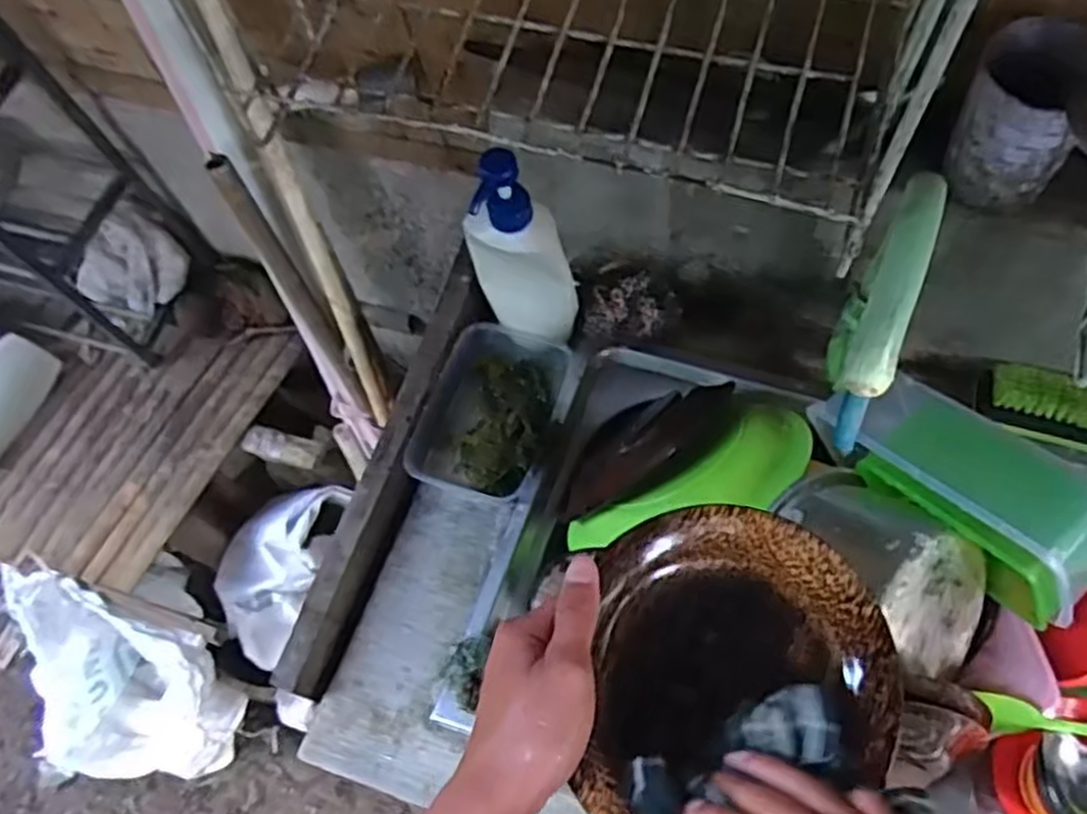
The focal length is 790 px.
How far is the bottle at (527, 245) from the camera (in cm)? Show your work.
Edge pixels: (492, 146), (559, 344)
Actual size ≈ 18.1 cm
Apparent size = sqrt((559 - 492)^2 + (344 - 146)^2) = 209 px
Distance = focal length * actual size / apparent size = 790 * 18.1 / 209 = 68.4 cm
